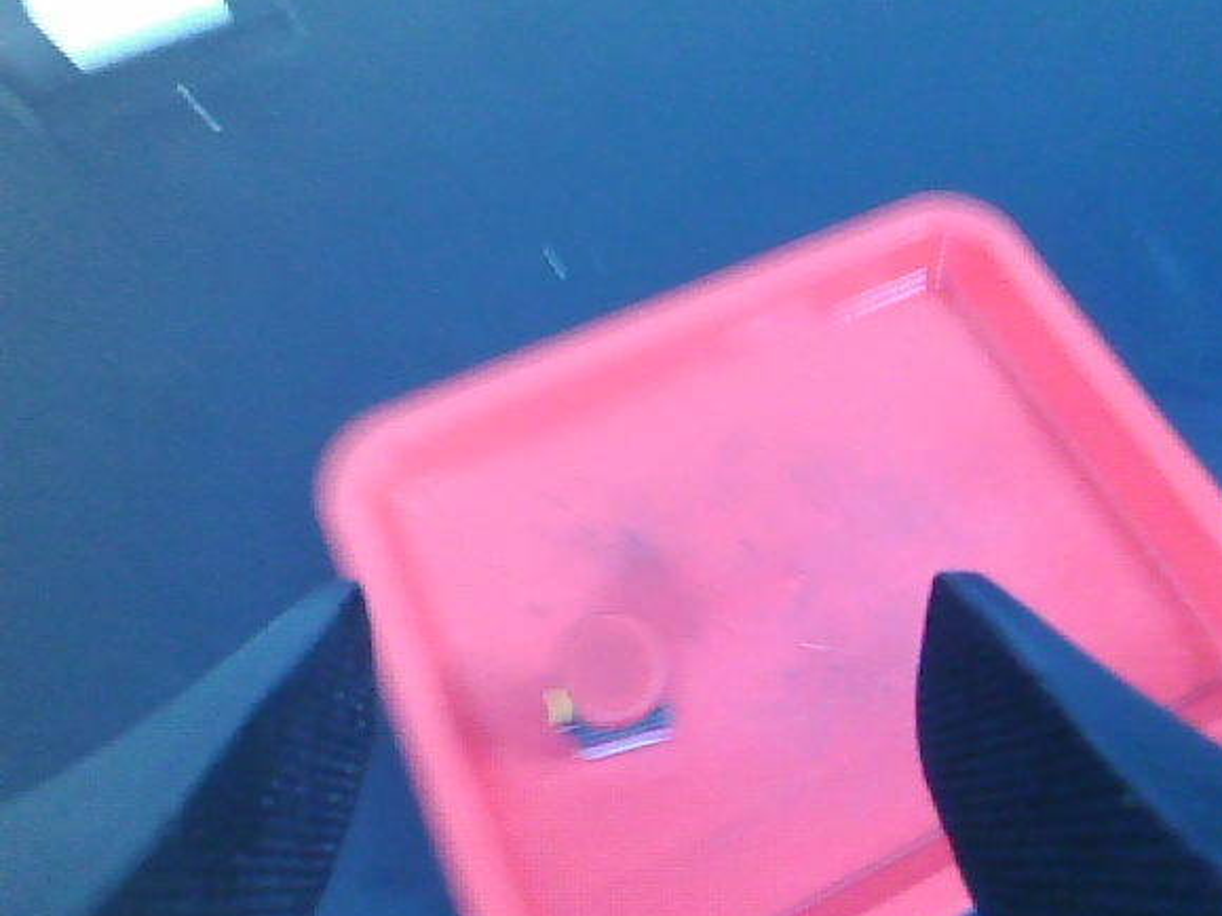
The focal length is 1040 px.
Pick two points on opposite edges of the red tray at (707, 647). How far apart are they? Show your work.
Real size ≈ 33.8 cm
Opposite edges: (411, 765), (1190, 457)
Size in the image = √((1190 - 411)² + (765 - 457)²) = 838 px
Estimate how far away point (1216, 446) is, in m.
0.479
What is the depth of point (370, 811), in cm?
40.6
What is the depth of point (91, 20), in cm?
57.1
